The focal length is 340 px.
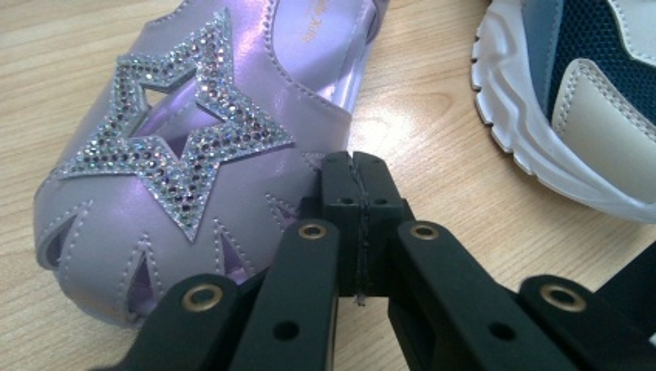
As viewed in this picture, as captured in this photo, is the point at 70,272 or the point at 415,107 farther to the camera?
the point at 415,107

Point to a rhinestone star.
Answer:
[186,155]

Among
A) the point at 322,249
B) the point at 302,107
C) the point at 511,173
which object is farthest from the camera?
the point at 511,173

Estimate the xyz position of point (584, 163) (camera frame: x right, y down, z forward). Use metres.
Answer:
(0.093, -0.008, 0.121)

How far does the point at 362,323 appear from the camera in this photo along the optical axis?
11.2cm

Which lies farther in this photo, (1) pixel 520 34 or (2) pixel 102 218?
(1) pixel 520 34

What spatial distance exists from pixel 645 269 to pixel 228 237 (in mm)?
173

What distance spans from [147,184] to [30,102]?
81 mm

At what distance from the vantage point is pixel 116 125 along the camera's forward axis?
0.079m

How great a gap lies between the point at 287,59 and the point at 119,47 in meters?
0.080

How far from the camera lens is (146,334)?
0.170ft

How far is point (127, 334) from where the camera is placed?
0.098m

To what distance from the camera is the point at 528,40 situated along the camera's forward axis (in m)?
0.136

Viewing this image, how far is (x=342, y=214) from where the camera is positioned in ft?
0.266

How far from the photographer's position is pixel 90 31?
0.433ft

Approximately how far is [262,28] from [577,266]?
149mm

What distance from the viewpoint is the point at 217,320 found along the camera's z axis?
54mm

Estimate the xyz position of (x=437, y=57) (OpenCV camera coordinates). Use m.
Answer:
(0.053, -0.062, 0.163)
